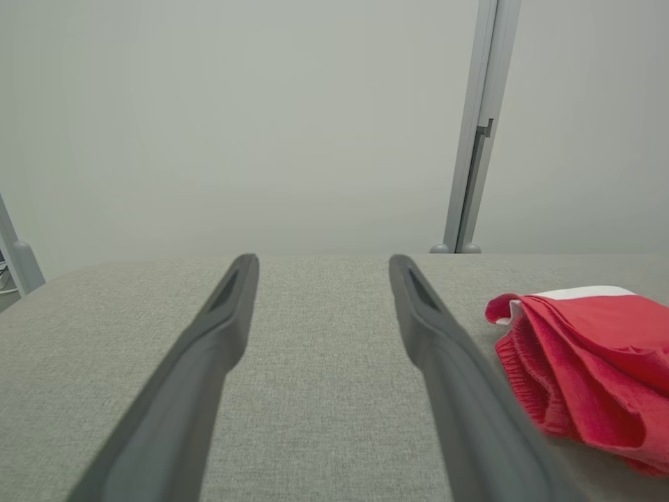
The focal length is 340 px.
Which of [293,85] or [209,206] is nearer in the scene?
[293,85]

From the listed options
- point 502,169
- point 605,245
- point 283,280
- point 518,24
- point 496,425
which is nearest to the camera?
point 496,425

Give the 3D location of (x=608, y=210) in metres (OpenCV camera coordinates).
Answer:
(0.584, -0.087, 0.718)

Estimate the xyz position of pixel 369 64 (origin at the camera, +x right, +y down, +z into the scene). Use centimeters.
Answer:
(6.2, -33.4, 60.0)

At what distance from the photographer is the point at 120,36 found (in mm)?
586

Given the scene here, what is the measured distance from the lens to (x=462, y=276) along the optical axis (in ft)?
1.313

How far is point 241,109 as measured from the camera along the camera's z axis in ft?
2.102

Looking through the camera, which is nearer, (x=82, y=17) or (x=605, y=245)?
(x=82, y=17)

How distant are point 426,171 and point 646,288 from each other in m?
0.410

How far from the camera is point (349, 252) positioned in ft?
2.566

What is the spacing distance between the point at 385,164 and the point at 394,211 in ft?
0.342

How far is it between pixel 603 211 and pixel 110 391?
89.8 centimetres

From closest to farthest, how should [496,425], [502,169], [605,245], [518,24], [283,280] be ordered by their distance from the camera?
[496,425] → [283,280] → [518,24] → [502,169] → [605,245]

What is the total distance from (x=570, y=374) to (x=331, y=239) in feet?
1.959

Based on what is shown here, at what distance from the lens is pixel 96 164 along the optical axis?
699 mm

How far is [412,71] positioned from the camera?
603mm

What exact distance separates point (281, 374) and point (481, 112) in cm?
60.6

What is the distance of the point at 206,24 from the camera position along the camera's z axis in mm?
575

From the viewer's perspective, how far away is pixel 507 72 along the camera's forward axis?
23.65 inches

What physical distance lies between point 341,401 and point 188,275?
0.270 metres

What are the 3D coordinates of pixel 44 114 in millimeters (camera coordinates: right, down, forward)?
(-580, -272, 651)

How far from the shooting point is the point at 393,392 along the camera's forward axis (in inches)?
9.90

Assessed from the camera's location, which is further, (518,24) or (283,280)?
(518,24)
